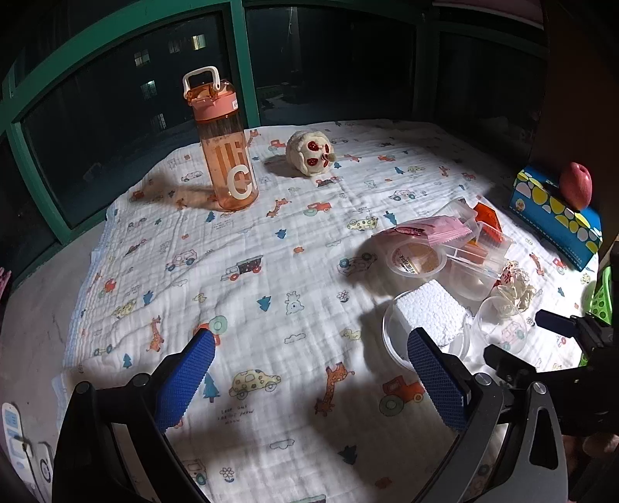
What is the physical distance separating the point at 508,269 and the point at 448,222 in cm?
10.0

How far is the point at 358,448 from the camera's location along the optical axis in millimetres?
151

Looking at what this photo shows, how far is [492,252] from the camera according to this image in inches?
9.08

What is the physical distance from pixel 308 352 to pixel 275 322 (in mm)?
48

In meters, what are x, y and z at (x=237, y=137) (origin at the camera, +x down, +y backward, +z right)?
(-0.186, -0.305, -0.105)

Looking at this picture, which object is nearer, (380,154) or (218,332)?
(218,332)

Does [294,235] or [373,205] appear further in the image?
[373,205]

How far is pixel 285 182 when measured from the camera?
0.426 metres

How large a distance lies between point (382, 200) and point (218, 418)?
14.83 inches

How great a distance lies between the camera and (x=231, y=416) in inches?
6.91

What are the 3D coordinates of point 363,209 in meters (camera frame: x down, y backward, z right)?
(-0.082, -0.354, 0.085)

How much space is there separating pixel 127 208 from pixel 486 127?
1033 millimetres

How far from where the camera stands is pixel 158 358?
214 mm

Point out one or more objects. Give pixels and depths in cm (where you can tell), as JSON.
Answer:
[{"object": "orange water bottle", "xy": [224, 143]}, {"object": "small round toy", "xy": [310, 153], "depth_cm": 39.0}, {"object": "foam block", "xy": [430, 309], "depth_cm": 19.8}]

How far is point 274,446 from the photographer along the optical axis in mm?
157

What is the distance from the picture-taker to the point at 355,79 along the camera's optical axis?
0.530m

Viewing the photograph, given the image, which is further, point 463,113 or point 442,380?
point 463,113

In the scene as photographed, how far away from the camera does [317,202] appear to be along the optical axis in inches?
14.87
